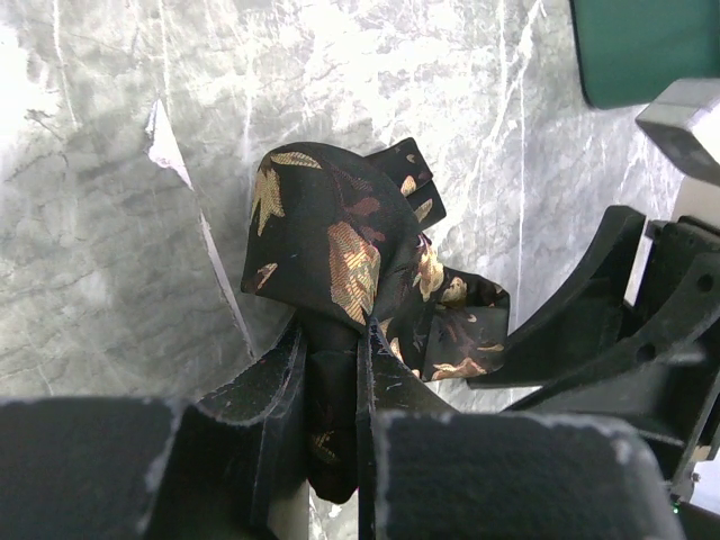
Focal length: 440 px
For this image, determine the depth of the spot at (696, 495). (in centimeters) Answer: The camera is 55.3 centimeters from the spot at (696, 495).
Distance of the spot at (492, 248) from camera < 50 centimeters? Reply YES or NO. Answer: YES.
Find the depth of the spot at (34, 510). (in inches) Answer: Close to 1.2 inches.
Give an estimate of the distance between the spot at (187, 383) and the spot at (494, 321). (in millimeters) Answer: approx 136 millimeters
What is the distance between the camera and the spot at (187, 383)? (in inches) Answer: Somewhere near 5.9 inches.
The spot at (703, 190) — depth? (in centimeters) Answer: Approximately 20.0 centimeters.
